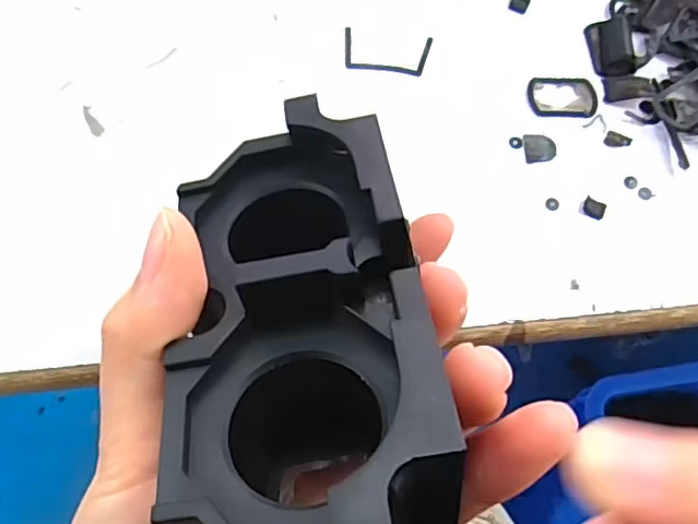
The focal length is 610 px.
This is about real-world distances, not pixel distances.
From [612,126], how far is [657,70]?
0.029 m

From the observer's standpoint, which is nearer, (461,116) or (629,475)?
(629,475)

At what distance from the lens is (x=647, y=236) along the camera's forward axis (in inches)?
8.24

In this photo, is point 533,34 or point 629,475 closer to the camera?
point 629,475

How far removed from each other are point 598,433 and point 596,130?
0.531 ft

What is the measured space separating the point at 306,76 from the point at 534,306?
0.112 m

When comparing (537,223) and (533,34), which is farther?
(533,34)

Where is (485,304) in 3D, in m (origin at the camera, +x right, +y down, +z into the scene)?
(0.043, 0.013, 0.196)

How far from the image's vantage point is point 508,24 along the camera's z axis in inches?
9.19

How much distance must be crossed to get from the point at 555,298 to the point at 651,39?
4.35 inches

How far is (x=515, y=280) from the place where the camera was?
0.200 m

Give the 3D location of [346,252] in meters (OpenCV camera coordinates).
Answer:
(0.000, -0.002, 0.109)

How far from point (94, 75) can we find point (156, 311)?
138 mm

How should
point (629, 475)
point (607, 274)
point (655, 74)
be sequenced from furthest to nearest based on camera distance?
point (655, 74)
point (607, 274)
point (629, 475)

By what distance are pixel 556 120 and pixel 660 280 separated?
6.5 cm

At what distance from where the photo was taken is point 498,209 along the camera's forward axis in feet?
0.684

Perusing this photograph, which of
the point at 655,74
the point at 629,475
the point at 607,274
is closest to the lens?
the point at 629,475

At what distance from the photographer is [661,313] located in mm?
201

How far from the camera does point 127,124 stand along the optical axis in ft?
0.676

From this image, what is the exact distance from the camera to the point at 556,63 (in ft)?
0.749

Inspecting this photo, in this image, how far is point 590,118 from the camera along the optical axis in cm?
22.2

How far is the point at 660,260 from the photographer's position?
0.680 ft

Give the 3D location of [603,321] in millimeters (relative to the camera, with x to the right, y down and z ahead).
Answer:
(81, 19, 199)
